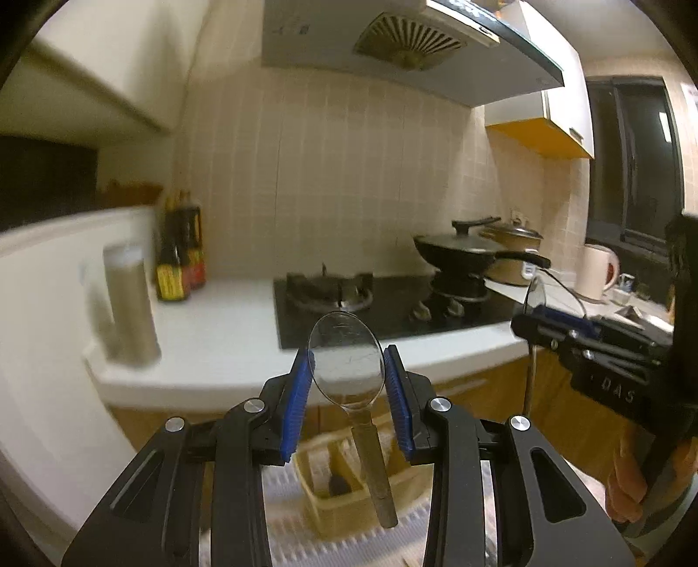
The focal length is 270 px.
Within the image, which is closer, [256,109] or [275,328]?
[275,328]

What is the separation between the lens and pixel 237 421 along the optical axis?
2.71 inches

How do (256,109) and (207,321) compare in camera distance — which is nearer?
(207,321)

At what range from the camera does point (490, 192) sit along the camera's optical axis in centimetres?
104.6

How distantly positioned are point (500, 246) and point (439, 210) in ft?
1.280

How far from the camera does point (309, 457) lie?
8.89 inches

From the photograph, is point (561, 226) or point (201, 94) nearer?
point (201, 94)

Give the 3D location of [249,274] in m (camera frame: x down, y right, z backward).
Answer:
(-0.051, -0.334, -0.859)

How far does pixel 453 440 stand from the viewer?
0.062 metres

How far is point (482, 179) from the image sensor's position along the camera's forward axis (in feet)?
3.329

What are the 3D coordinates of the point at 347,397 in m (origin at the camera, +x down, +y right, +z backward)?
(0.049, -0.001, -0.114)

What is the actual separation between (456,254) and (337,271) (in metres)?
0.437

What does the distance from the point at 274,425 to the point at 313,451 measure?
0.635ft

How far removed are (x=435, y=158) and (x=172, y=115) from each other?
95.3 centimetres

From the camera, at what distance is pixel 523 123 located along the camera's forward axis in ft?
2.491

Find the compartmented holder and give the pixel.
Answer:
[326, 484]

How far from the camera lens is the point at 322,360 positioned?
0.122 meters

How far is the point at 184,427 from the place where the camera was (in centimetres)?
6.4
